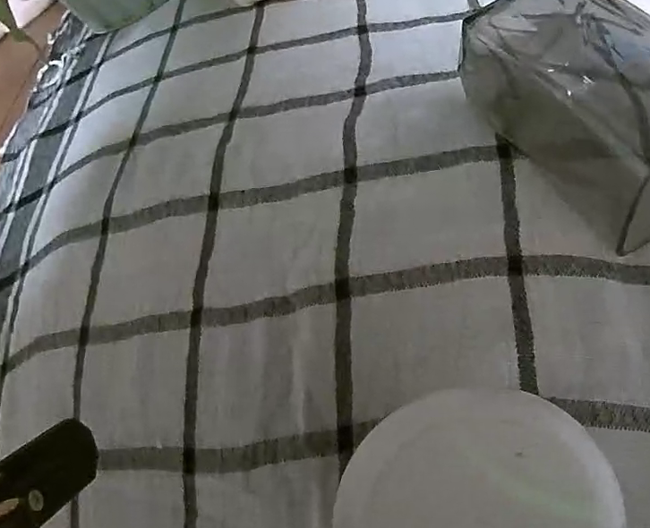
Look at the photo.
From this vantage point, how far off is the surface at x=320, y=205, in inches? Roughly 8.6 in.
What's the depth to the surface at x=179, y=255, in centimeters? It's roughly 23.1 cm from the lens.
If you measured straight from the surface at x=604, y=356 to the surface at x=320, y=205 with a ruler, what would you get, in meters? That's roughly 0.121 m.
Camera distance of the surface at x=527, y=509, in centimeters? Approximately 8.7 cm.
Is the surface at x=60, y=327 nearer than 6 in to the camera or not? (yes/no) no
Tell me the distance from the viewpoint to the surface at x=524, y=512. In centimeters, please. I'd say 8.6 cm.
